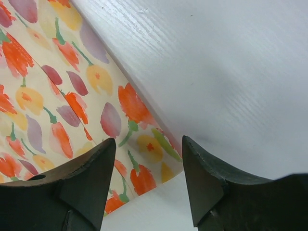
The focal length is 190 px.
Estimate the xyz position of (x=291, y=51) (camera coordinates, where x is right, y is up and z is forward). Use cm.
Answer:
(9.5, 4.5, 13.1)

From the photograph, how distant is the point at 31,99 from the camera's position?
0.19 metres

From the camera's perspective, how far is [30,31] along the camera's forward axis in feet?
0.54

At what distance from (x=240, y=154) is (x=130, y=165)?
0.331ft

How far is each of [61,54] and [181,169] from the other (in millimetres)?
149

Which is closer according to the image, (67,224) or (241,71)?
(67,224)

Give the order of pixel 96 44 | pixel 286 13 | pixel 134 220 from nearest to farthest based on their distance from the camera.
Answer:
1. pixel 286 13
2. pixel 96 44
3. pixel 134 220

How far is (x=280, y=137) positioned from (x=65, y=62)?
0.19 meters

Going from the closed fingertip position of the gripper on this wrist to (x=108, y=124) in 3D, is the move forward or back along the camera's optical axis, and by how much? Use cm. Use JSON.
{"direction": "forward", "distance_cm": 3.0}

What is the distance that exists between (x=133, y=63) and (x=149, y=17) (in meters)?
0.04

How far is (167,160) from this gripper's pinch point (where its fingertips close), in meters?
0.04

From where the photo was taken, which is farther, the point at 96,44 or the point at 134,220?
the point at 134,220

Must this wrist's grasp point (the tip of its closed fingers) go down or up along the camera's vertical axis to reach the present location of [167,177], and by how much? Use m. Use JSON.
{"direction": "down", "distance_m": 0.039}

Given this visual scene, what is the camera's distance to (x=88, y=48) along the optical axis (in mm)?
162

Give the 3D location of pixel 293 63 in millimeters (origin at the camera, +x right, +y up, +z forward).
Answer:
(98, 38, 133)

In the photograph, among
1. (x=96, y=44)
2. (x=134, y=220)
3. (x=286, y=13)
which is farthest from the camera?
(x=134, y=220)

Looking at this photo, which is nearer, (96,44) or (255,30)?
(255,30)

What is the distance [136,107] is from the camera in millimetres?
168

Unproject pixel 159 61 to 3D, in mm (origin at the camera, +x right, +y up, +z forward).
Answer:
(4, 45, 153)

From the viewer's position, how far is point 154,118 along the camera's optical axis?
168mm

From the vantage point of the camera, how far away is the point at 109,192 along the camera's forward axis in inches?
7.97

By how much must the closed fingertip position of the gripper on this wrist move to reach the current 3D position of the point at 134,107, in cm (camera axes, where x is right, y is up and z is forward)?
(-1.3, 2.8, 2.0)

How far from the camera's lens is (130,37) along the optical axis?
153 millimetres

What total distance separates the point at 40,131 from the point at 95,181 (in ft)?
0.42

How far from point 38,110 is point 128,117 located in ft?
0.30

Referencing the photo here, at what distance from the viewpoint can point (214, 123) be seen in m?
0.16

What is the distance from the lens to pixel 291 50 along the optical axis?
5.15 inches
